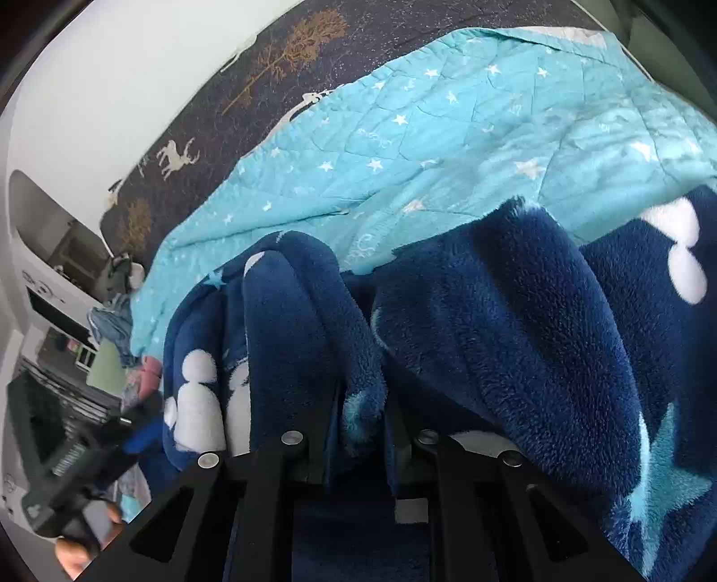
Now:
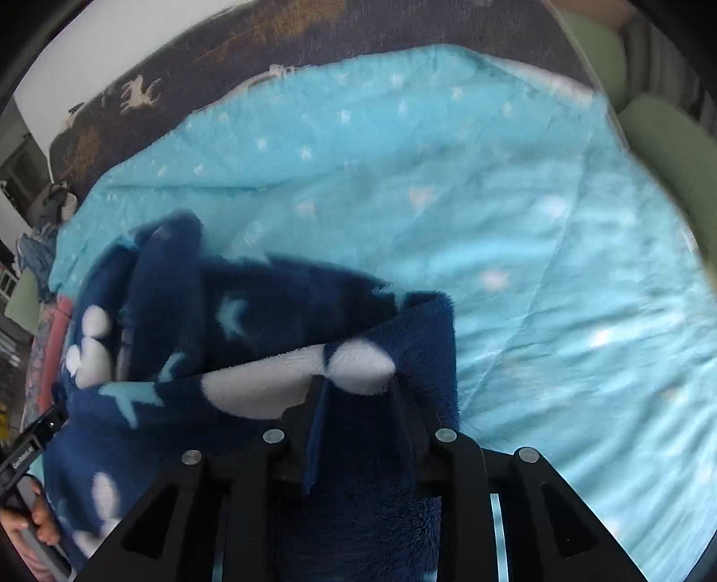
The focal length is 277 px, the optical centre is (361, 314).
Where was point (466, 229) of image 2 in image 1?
[589, 190]
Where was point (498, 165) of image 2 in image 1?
[574, 126]
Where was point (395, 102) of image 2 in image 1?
[442, 95]
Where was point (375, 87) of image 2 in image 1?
[417, 86]
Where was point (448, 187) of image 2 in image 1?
[548, 155]
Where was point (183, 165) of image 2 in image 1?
[249, 208]
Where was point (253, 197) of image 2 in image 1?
[338, 219]
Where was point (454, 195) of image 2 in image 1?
[559, 162]
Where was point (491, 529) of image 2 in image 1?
on the gripper
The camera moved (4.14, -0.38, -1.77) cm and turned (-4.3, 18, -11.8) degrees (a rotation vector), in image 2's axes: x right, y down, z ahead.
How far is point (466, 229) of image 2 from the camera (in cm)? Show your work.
In image 1: (589, 190)
Lens distortion: too large to triangulate
Estimated depth: about 15.9 cm
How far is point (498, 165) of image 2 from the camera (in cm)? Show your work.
In image 1: (574, 126)
Lens distortion: too large to triangulate
Estimated depth: about 21.6 cm
